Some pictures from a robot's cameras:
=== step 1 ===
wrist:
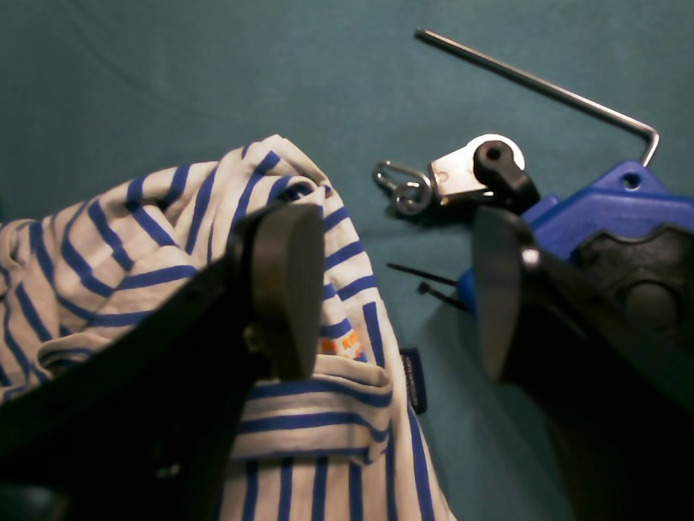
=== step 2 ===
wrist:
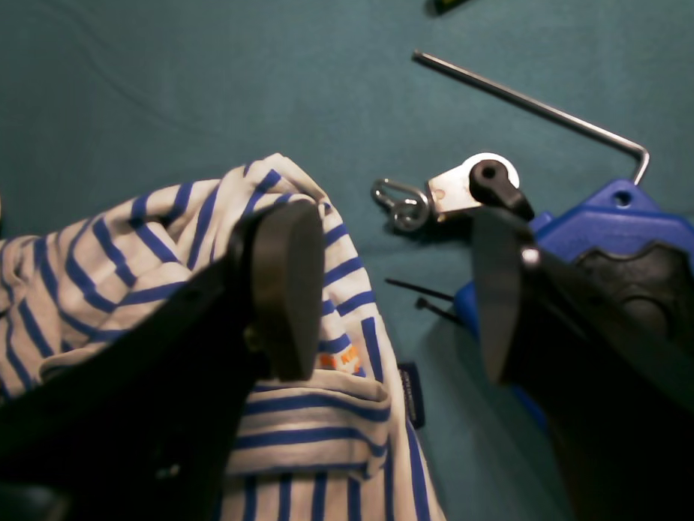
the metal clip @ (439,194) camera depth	8 inches.
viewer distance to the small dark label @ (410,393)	8 inches.
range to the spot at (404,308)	8 inches.
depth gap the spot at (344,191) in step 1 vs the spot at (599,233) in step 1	3 inches.
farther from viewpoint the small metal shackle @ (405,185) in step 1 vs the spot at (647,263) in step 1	The small metal shackle @ (405,185) in step 1.
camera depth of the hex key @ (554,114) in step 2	8 inches.
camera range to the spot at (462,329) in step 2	8 inches.
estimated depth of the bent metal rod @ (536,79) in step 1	8 inches.
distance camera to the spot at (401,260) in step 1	8 inches.
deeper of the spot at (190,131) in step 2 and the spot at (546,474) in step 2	The spot at (190,131) in step 2.
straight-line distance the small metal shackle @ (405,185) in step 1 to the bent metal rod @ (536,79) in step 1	4 inches.
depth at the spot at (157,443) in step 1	3 inches.
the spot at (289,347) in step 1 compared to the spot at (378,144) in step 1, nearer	The spot at (289,347) in step 1.
